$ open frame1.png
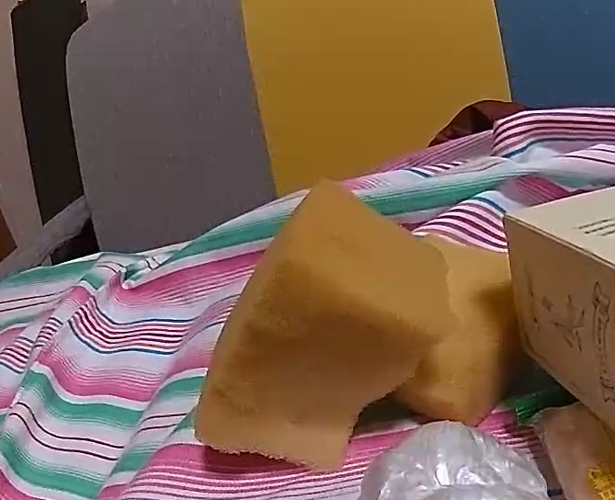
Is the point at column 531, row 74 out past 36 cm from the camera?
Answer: Yes
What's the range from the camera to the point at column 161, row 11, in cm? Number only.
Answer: 92.3
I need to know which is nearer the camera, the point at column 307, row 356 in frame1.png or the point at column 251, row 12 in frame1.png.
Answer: point at column 307, row 356 in frame1.png
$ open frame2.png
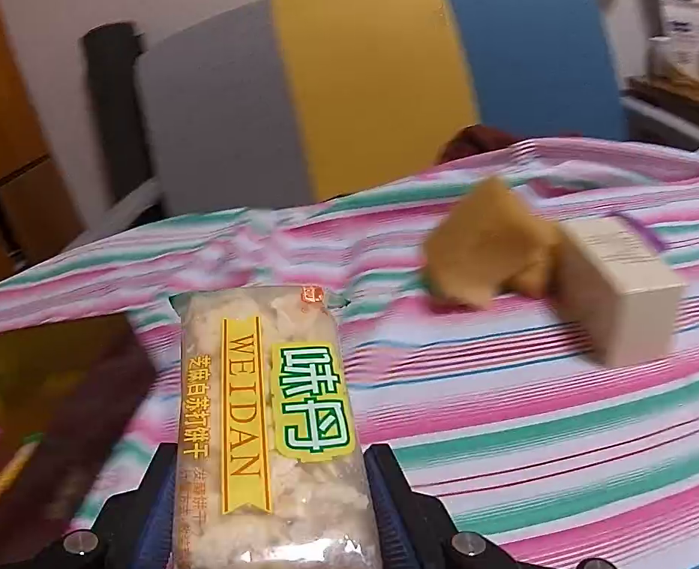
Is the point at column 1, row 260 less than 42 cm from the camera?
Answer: No
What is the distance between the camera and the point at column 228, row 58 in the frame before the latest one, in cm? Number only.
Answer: 88.9
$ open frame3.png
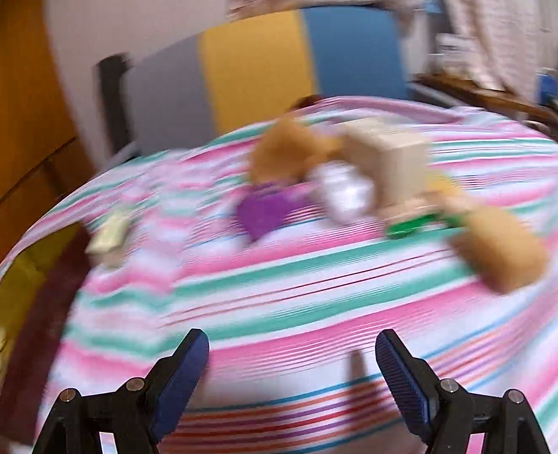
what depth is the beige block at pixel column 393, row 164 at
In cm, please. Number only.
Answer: 18.6
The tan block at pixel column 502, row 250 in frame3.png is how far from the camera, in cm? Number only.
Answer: 12.8
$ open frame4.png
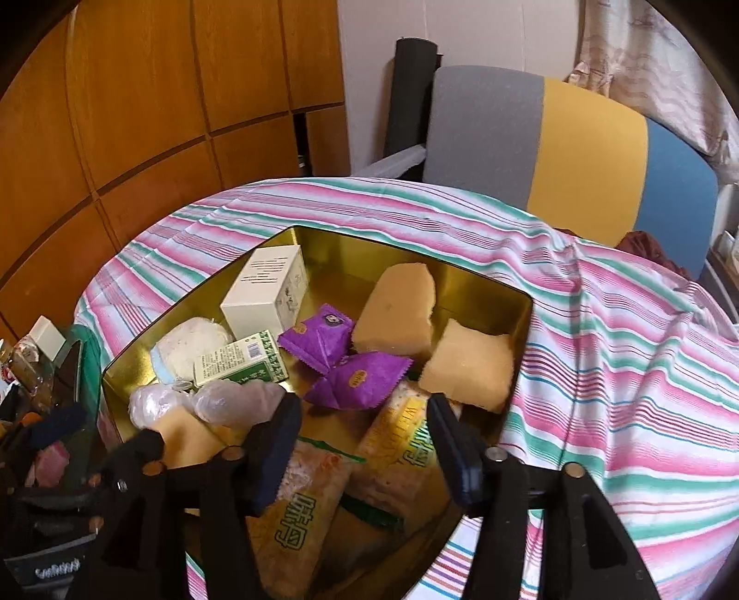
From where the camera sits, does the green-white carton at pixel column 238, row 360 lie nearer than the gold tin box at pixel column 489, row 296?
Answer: Yes
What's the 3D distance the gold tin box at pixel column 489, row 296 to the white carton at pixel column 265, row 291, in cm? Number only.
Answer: 19.1
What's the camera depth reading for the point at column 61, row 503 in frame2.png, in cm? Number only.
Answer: 19.4
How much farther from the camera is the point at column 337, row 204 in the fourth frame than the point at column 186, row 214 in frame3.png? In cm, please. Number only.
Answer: 16.1
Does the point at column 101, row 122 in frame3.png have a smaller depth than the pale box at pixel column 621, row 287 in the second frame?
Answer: No
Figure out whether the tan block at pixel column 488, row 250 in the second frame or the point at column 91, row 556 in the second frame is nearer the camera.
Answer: point at column 91, row 556 in the second frame
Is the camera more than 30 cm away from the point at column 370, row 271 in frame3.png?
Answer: No
